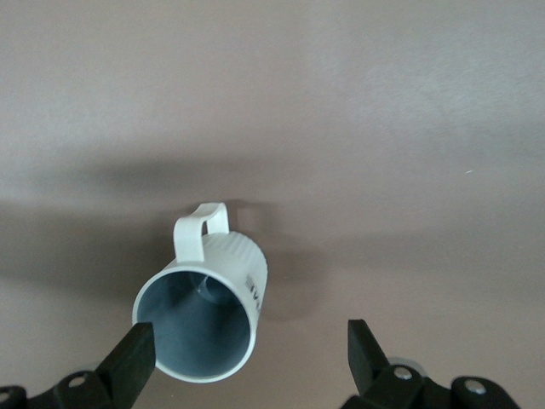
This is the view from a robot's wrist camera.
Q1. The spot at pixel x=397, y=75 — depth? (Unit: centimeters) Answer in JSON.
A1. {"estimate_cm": 25.6}

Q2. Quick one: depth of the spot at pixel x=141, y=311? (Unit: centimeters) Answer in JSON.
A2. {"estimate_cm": 21.1}

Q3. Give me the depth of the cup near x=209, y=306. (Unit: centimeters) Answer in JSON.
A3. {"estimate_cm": 28.5}

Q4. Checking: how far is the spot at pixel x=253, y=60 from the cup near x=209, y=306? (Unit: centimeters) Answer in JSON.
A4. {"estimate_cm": 20.9}

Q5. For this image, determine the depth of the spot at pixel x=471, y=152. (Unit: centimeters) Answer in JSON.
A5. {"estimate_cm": 26.3}

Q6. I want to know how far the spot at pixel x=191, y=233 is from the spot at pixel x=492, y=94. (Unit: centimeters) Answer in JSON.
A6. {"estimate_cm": 24.8}

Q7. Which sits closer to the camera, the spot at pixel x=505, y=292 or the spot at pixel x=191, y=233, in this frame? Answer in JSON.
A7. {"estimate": "spot at pixel x=191, y=233"}

